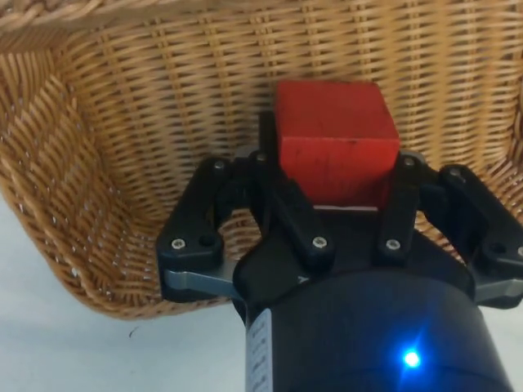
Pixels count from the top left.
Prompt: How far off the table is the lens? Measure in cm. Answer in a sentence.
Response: The lens's height over the table is 24.9 centimeters.

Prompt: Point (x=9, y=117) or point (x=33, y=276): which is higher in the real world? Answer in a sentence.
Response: The one that's higher is point (x=9, y=117).

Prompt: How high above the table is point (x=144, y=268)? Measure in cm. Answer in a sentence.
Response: Point (x=144, y=268) is 4.2 centimeters above the table.

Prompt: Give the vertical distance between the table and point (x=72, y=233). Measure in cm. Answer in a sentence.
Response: Relative to the table, the height of point (x=72, y=233) is 5.4 centimeters.

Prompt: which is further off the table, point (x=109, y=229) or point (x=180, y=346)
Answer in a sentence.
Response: The one that's higher is point (x=109, y=229).

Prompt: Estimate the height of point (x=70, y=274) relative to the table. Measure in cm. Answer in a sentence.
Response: Point (x=70, y=274) is 6.4 centimeters above the table.

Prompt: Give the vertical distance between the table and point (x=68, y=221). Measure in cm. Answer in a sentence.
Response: Point (x=68, y=221) is 5.2 centimeters above the table.

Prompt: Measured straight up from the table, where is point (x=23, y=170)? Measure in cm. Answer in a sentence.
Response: Relative to the table, the height of point (x=23, y=170) is 5.8 centimeters.

